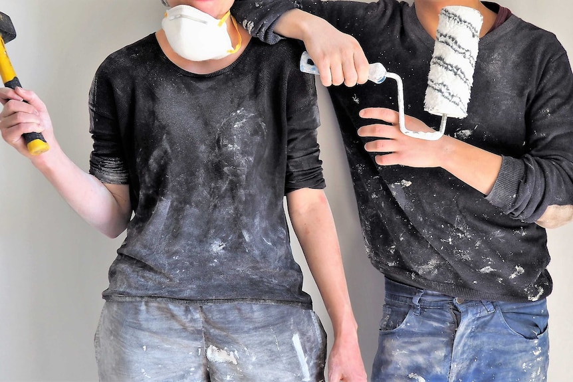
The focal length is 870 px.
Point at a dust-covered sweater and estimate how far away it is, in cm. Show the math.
Position in the image: (205, 172)
Opposite edges: (153, 34), (215, 301)
Apparent span = √((215 − 153)² + (301 − 34)²) = 274 px
Real span ≈ 51.3 cm
Distance from the camera = focal length × real span / apparent span = 870 × 51.3 / 274 = 162.9 cm
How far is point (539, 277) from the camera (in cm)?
178.1
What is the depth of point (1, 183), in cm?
190.3
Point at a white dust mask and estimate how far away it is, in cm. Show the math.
Position in the image: (198, 34)
Opposite edges: (162, 21), (238, 48)
Apparent span = √((238 − 162)² + (48 − 21)²) = 81 px
Real span ≈ 14.2 cm
Distance from the camera = focal length × real span / apparent span = 870 × 14.2 / 81 = 152.5 cm
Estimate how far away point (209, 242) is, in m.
1.613
